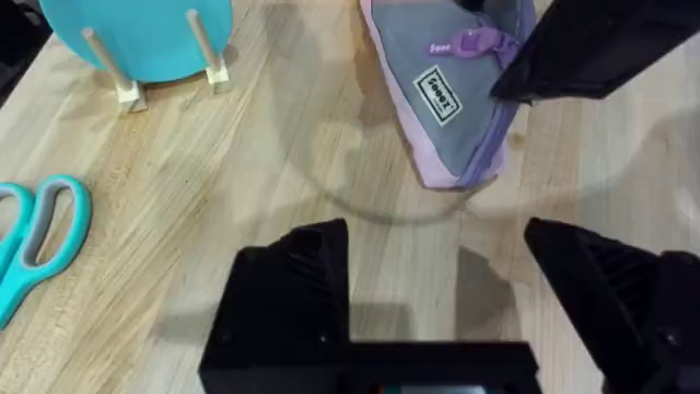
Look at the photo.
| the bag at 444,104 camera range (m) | 0.281 |
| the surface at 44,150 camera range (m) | 0.299 |
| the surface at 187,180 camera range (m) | 0.299 |
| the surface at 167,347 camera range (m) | 0.258 |
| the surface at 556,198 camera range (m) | 0.314 |
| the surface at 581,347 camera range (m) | 0.276 |
